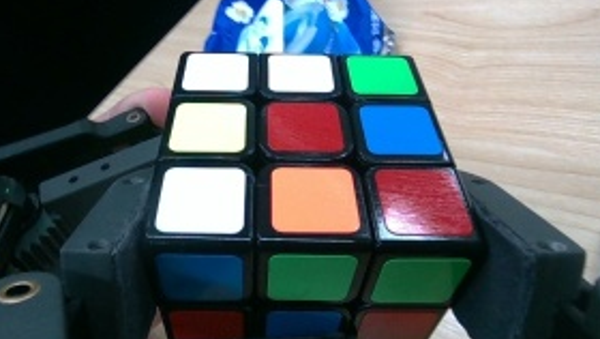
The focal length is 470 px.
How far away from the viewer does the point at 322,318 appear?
3.34 inches

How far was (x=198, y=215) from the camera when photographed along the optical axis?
2.85 inches

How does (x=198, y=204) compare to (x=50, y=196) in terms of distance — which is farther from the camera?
(x=50, y=196)

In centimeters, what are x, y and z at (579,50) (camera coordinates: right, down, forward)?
(13.8, -5.9, 24.3)

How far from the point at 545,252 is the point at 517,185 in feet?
0.500

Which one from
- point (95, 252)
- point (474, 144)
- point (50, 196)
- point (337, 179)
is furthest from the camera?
point (474, 144)

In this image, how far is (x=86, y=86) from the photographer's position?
658 mm

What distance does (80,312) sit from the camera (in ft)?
0.203

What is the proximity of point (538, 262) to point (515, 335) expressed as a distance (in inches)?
0.53

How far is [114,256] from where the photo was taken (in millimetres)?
61

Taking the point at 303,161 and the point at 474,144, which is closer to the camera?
the point at 303,161

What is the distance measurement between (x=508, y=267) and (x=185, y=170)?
0.177 feet

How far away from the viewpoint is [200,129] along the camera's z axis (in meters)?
0.086

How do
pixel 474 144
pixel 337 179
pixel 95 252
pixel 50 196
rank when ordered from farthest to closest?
pixel 474 144, pixel 50 196, pixel 337 179, pixel 95 252

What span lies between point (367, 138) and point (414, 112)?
0.013m

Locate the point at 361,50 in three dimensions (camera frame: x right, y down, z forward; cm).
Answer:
(3.8, -7.6, 30.3)

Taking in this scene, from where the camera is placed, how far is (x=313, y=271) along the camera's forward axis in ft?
0.249

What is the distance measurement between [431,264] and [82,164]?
11.9 centimetres

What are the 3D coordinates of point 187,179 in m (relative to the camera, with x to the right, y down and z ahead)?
(-0.019, 0.002, 0.078)

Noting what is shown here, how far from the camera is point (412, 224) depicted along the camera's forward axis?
0.078 m

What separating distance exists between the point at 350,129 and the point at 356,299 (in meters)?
0.031

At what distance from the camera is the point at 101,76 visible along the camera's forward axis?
26.28 inches

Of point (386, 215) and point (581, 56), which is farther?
point (581, 56)
